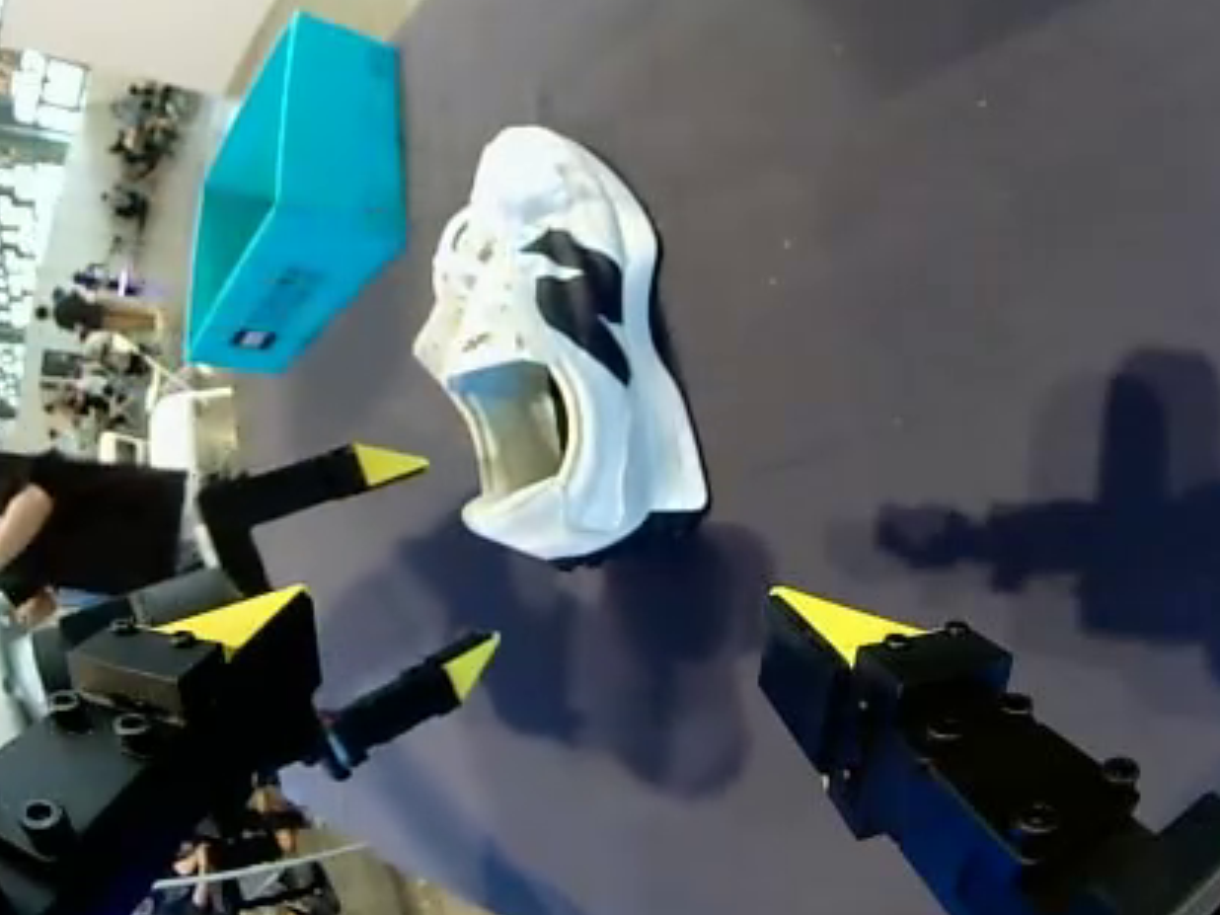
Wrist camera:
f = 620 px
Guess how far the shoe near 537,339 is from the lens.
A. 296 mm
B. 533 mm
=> A
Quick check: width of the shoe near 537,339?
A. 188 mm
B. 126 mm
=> B
